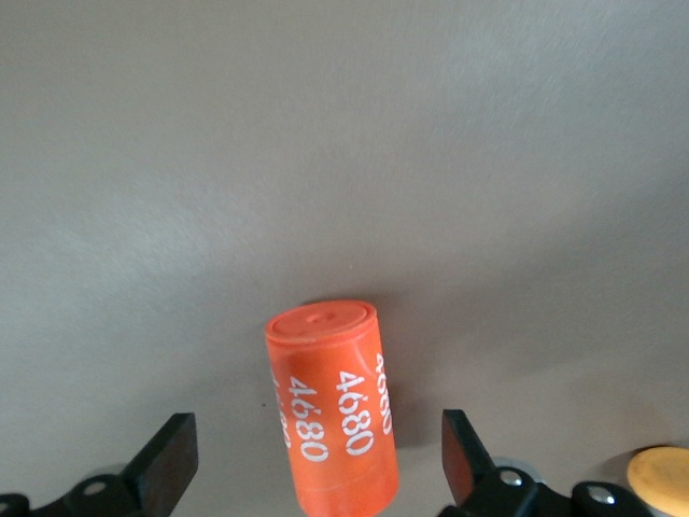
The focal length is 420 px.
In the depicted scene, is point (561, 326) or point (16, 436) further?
point (16, 436)

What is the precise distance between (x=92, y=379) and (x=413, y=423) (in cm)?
16.3

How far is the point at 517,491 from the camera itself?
99 millimetres

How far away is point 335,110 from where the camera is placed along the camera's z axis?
174 millimetres

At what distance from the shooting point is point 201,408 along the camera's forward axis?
207mm

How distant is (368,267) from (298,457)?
8.3 cm

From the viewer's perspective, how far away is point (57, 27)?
17.7cm

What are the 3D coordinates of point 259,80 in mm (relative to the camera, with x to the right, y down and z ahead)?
(-37, -77, 175)

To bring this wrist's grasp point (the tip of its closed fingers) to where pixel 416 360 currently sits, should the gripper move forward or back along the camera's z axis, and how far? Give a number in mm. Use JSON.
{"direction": "forward", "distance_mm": 29}

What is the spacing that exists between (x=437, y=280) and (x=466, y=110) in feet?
0.237

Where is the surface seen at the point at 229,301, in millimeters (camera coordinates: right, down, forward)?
(-55, 18, 195)

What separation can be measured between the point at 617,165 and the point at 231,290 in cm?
17.4

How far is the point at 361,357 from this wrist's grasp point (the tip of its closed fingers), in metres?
0.032

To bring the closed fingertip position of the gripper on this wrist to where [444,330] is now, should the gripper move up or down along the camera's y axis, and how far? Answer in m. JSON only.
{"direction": "up", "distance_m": 0.032}

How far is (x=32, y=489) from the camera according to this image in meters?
0.225

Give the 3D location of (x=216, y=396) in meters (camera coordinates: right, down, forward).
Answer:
(-0.065, 0.066, 0.206)

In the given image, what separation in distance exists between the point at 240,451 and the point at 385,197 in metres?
0.146

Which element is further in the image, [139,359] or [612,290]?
[139,359]

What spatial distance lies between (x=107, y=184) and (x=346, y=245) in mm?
113

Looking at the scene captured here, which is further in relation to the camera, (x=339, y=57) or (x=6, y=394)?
(x=6, y=394)

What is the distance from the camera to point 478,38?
0.164 meters

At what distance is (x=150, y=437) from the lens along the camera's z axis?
214 millimetres

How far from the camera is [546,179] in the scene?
6.78 inches

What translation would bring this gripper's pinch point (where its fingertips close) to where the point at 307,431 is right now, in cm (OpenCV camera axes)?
(-0.5, 0.2, -0.6)

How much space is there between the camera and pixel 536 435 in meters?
0.194
